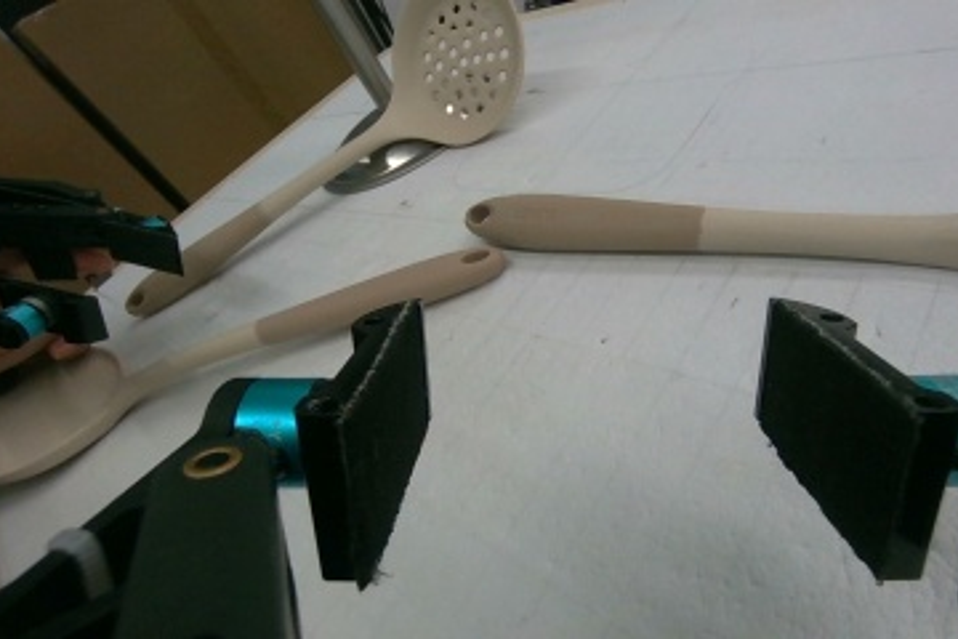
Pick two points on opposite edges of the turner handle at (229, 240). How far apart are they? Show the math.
True size ≈ 21.3 cm
Opposite edges: (129, 312), (384, 130)
Size in pixels = √((384 - 129)² + (312 - 130)²) = 313 px
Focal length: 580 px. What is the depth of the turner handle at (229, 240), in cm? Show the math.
Distance from the camera = focal length × true size / size in pixels = 580 × 21.3 / 313 = 39.5 cm
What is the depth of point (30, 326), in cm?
24.4
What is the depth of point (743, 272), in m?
0.195
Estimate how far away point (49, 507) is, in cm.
27.9
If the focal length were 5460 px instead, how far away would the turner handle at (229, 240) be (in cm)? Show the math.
Distance from the camera = focal length × true size / size in pixels = 5460 × 21.3 / 313 = 371.6 cm
